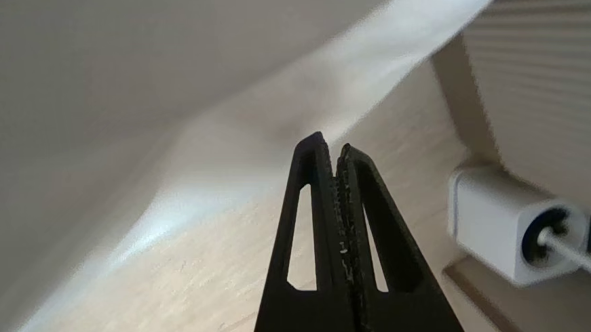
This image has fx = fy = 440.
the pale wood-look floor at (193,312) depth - 0.59 m
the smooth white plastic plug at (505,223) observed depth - 0.51 m
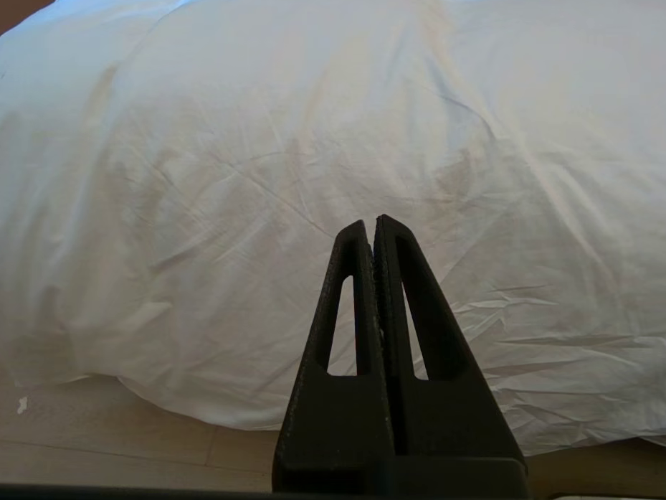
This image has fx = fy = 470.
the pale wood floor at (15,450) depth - 0.76 m
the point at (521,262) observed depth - 0.41 m
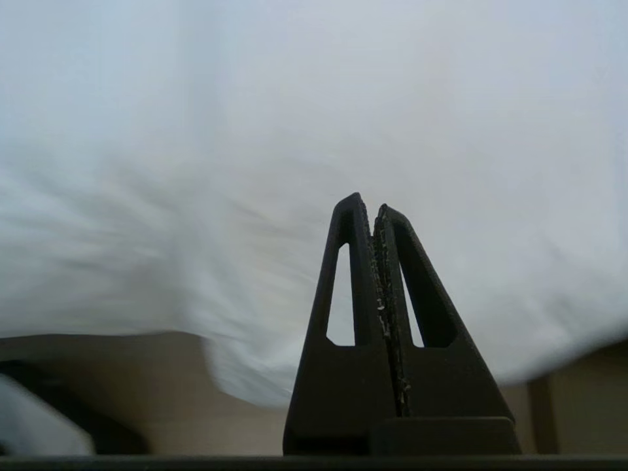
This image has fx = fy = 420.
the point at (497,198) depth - 0.32 m
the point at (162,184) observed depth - 0.33 m
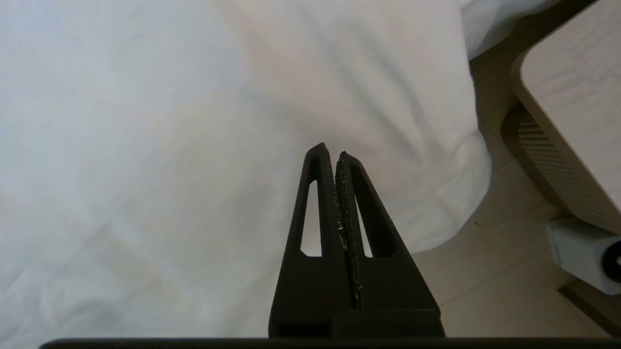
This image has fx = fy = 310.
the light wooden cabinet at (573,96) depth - 0.20 m
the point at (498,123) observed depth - 0.68 m
